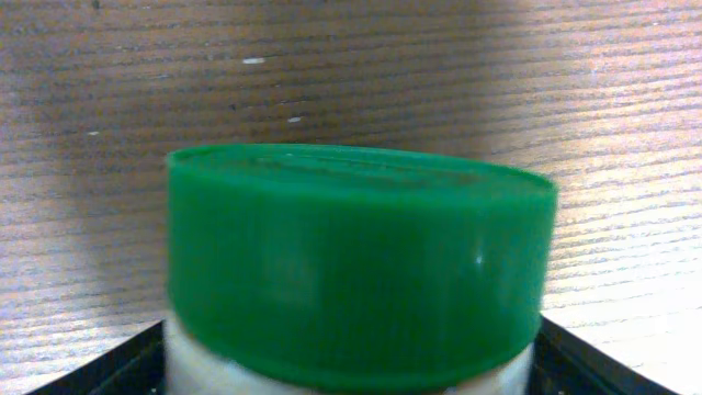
left-right and up-down from the gripper axis to the jar at pixel column 359, row 254: Right by 0.2 centimeters, up by 2.3 centimeters
